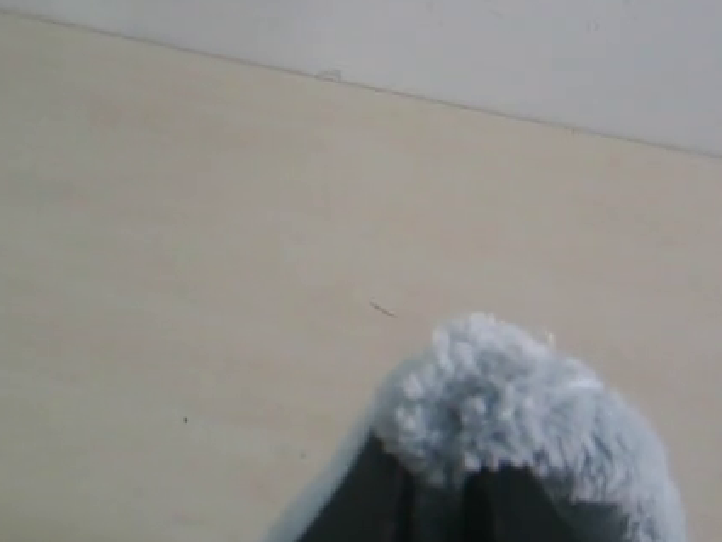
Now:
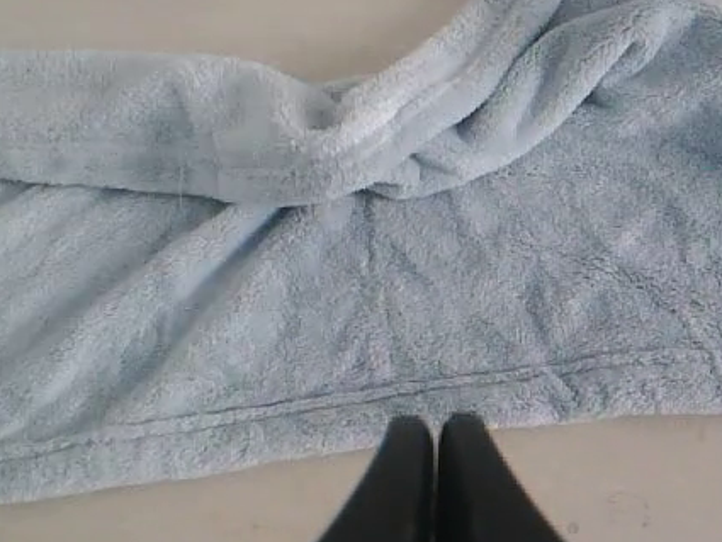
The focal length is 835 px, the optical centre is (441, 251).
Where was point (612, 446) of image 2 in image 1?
hidden
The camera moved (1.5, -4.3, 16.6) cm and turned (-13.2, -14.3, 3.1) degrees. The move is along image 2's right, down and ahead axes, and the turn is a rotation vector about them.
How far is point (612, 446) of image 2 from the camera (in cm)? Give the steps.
In image 1: hidden, so can't triangulate
Depth by eye ~ 32.4 cm
